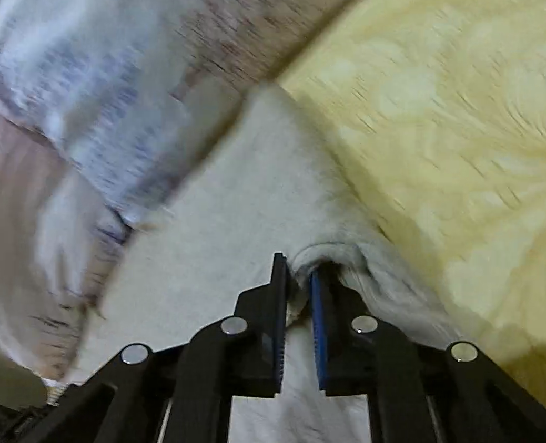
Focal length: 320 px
Would you say pixel (304, 432) sits under 20 centimetres away from the camera?
[A] Yes
[B] No
Answer: A
what depth is the yellow patterned bedspread at (537, 78) at
[A] 3.5 centimetres
[B] 2.3 centimetres
[C] 5.3 centimetres
[D] 7.9 centimetres
Answer: D
Find the distance between pixel (360, 229) and the camera.
[A] 5.3 centimetres
[B] 10.4 centimetres
Answer: B
between pixel (532, 311) and pixel (167, 189) which is further from camera
[A] pixel (532, 311)
[B] pixel (167, 189)
Answer: B
Distance of pixel (300, 262) from the lens?
[A] 10.8 centimetres
[B] 25.1 centimetres
[C] 16.4 centimetres
Answer: A
